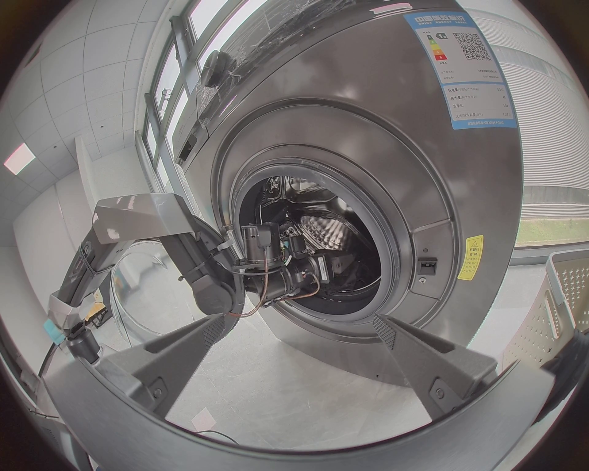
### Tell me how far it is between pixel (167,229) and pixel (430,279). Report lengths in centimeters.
distance from pixel (167,229) to pixel (430,279) is roughly 33.3 cm

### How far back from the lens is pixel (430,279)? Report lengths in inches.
Pixel (430,279) has a depth from the camera of 6.0 in.

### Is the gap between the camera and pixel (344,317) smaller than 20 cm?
no

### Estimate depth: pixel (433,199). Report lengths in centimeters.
Pixel (433,199) has a depth from the camera of 11.8 cm.

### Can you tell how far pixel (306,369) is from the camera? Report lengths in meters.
Pixel (306,369) is at a depth of 0.475 m.

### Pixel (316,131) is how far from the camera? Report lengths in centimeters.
Seen from the camera, pixel (316,131) lies at a depth of 15.1 cm.

